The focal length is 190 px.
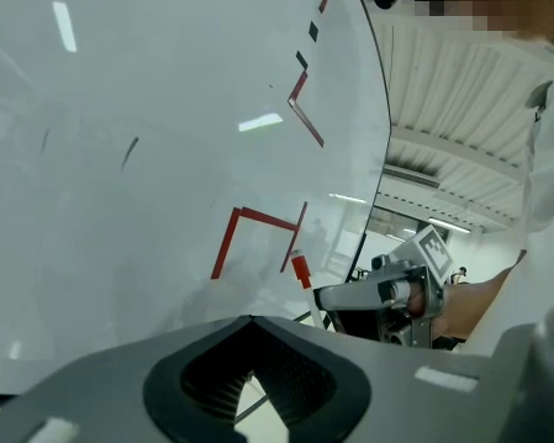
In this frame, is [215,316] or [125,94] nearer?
[125,94]

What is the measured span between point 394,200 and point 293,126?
501.3 cm

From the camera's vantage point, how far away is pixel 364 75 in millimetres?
394

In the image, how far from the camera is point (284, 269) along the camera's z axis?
1.019 feet

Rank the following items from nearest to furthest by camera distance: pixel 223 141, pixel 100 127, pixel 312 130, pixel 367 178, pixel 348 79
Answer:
pixel 100 127, pixel 223 141, pixel 312 130, pixel 348 79, pixel 367 178

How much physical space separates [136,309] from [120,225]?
76 mm

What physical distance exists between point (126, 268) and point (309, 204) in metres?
0.270

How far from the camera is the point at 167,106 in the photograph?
0.105 meters

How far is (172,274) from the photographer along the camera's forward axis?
144mm

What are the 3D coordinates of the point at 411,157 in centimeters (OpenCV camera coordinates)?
(232.2, -110.1, 282.5)

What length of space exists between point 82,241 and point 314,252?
1.249 feet

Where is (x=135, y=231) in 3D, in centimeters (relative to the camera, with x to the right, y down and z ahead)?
(-10.1, 0.6, 11.1)

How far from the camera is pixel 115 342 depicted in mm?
107

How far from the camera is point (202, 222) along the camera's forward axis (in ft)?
0.518

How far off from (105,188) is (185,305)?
133mm

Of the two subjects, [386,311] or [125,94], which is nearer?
[125,94]

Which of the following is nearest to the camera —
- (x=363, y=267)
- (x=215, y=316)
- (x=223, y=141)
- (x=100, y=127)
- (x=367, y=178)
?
(x=100, y=127)

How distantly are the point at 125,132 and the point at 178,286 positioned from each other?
135 mm

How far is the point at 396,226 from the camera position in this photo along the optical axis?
463.3cm

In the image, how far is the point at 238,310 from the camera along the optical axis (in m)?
0.238

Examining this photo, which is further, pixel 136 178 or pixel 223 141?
pixel 223 141

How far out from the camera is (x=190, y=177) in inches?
5.38

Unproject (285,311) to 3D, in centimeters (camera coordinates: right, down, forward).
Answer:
(2.2, 19.3, 37.5)
